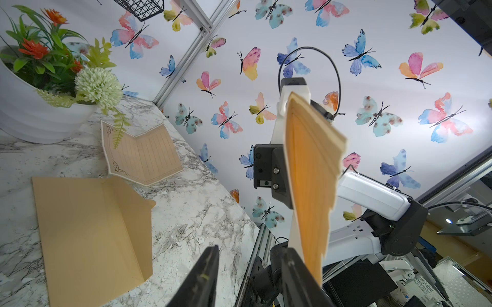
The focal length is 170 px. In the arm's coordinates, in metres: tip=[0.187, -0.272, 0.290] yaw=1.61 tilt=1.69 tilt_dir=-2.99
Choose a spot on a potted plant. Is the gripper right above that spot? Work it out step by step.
Potted plant: pixel (47, 66)
Spot straight below the gripper: below the picture
Offset right in the picture ≈ -0.308 m
Offset up in the picture ≈ 0.216 m
Picture right, in the arm's axes = (cos(yaw), sin(yaw)) = (cos(1.61), sin(1.61)) = (-0.039, 0.999)
Picture up, in the arm's axes = (-sin(yaw), cos(yaw)) = (-0.999, -0.039)
Move = offset right * picture right + offset up * picture up = -0.308 * (-0.039, 0.999) + 0.216 * (-0.999, -0.039) = (-0.204, -0.316) m
Goal = tip + move = (0.187, -0.272) + (-0.204, -0.316) = (-0.017, -0.588) m
Distance to move = sqrt((-0.204)^2 + (-0.316)^2) = 0.376 m
Lined up (within 0.02 m)? 0.376 >= 0.02, so no
